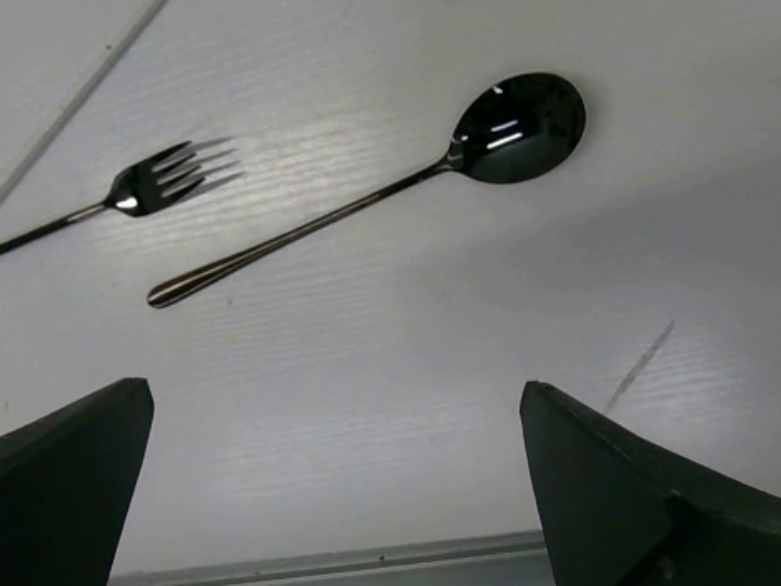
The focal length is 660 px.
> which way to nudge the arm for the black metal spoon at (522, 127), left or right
Going by the photo, right.
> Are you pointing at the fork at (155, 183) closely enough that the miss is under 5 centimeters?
nope
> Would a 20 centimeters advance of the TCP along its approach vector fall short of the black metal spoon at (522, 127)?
nope
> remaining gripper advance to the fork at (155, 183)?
About 0.156 meters, forward only.
